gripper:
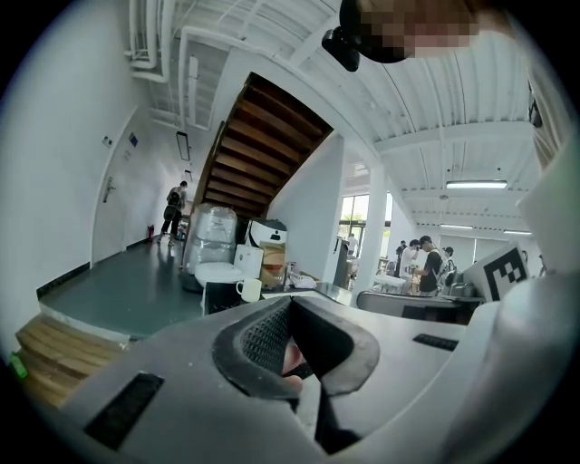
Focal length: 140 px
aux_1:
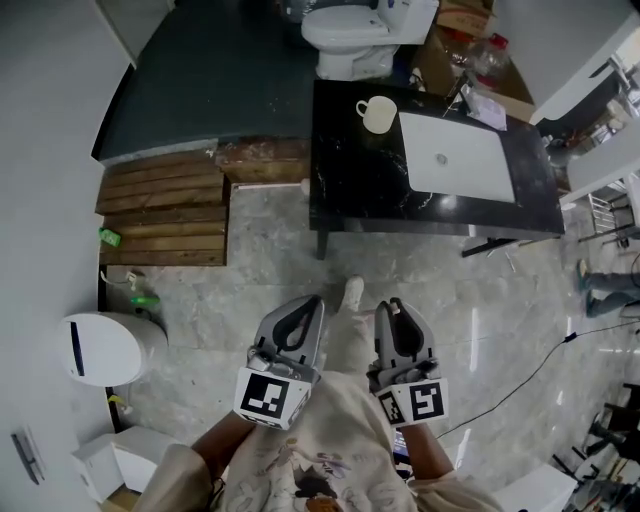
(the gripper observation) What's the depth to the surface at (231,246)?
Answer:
approximately 5.7 feet
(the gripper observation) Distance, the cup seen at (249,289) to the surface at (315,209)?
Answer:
approximately 4.9 feet
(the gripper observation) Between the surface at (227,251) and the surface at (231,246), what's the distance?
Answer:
approximately 0.3 feet
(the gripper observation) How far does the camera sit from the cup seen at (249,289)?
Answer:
approximately 2.0 feet
